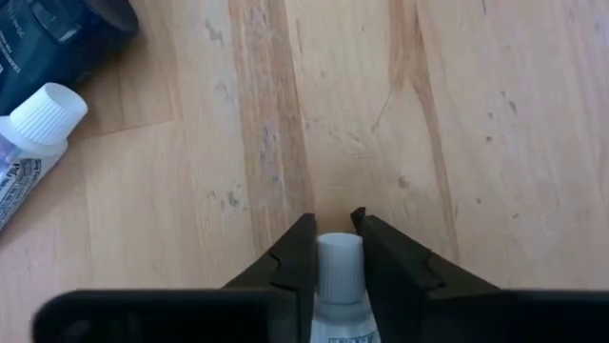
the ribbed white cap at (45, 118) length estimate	21 mm
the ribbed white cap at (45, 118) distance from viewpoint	101 mm
